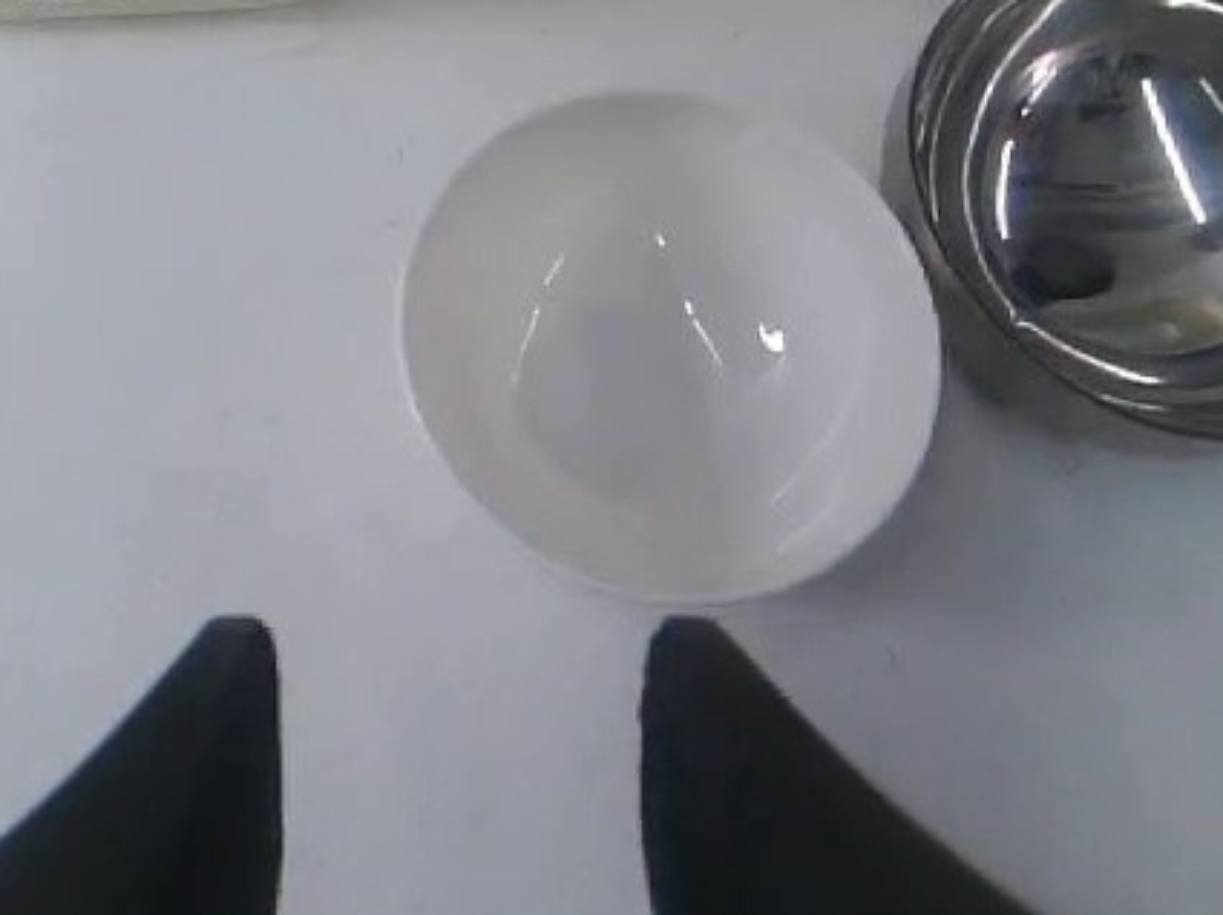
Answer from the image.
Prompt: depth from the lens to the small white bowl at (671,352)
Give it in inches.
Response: 13.4

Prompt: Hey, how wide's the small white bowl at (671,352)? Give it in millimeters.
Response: 111

